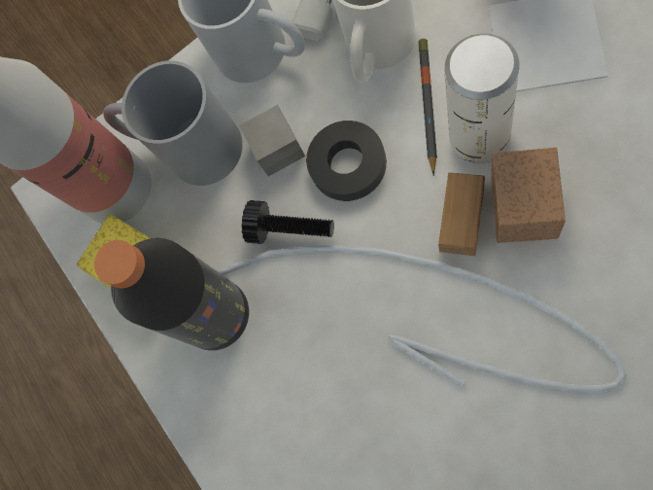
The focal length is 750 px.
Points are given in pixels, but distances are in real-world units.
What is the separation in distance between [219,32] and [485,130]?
24.1cm

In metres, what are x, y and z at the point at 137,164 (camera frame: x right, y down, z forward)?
(-0.177, -0.075, 0.693)

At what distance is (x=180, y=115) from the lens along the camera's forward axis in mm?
711

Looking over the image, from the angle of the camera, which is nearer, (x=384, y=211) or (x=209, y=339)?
(x=209, y=339)

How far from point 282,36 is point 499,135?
0.790 ft

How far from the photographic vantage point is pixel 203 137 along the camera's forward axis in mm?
631

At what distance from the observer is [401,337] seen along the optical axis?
631mm

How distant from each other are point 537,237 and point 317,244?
0.189 meters

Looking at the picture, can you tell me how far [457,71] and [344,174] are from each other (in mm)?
156

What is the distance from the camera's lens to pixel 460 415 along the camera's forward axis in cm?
61.2

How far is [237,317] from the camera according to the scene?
0.636 meters

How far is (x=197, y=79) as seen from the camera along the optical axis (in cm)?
63.3

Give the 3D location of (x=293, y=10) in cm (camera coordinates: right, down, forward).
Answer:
(-3.2, -23.3, 74.0)

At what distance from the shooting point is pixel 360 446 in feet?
2.032

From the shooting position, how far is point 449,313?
0.635m

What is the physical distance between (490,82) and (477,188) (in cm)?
11.7

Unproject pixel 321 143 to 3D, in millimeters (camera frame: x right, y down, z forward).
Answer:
(-5, -92, 676)

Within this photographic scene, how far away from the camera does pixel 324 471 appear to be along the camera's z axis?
62.0cm

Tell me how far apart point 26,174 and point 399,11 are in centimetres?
33.4
